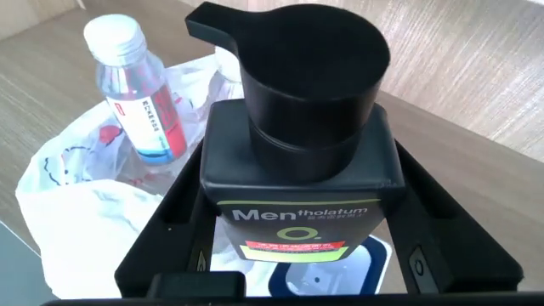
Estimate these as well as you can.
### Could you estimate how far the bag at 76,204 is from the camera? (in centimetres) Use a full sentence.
Along the camera's viewing axis, the bag at 76,204 is 22.5 cm out.

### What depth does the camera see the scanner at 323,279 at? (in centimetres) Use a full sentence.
The scanner at 323,279 is at a depth of 23.0 cm.

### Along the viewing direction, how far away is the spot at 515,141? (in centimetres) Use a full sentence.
Relative to the camera, the spot at 515,141 sits at a depth of 37.1 cm.

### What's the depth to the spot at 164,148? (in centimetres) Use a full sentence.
The spot at 164,148 appears at a camera distance of 25.7 cm.

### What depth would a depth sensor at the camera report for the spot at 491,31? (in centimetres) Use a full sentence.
Along the camera's viewing axis, the spot at 491,31 is 29.5 cm out.

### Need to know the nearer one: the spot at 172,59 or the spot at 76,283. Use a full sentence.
Checking the spot at 172,59 against the spot at 76,283, the one with less depth is the spot at 76,283.

